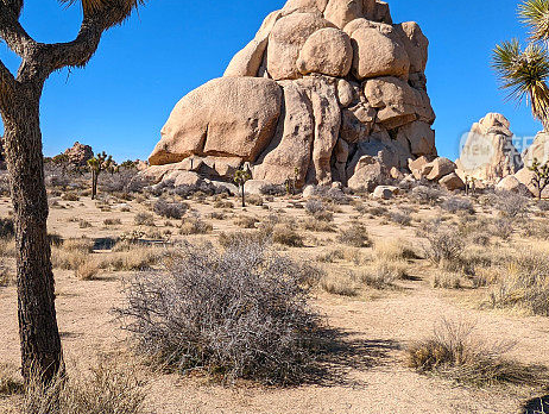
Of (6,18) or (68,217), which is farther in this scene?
(68,217)

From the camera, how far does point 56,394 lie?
400 centimetres

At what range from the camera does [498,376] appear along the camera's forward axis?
20.3ft

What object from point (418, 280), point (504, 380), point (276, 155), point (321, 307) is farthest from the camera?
point (276, 155)

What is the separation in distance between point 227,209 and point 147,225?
23.0ft

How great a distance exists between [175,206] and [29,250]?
17999 millimetres

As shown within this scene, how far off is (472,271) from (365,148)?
29.0 meters

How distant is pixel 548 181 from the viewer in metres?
39.9

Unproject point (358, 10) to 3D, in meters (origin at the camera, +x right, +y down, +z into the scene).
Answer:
(7.31, -17.23, 41.71)

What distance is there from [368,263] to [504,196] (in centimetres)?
2657

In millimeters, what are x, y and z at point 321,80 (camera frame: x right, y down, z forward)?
(3838, -10496, 39854)

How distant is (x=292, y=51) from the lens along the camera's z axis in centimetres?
4039

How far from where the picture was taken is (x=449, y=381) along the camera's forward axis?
6100 millimetres

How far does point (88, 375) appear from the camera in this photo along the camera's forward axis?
18.2ft

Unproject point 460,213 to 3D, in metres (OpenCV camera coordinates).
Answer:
(9.63, 0.23, 26.39)

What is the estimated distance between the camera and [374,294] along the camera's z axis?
9.94 m

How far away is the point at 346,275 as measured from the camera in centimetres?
1104

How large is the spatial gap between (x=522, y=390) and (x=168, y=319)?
4.12m

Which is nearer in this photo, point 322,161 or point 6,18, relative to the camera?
point 6,18

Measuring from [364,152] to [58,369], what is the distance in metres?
36.9

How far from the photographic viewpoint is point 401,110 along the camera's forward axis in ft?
134

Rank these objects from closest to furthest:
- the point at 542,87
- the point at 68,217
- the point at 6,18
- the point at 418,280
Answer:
the point at 6,18, the point at 542,87, the point at 418,280, the point at 68,217

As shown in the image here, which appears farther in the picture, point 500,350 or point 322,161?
point 322,161
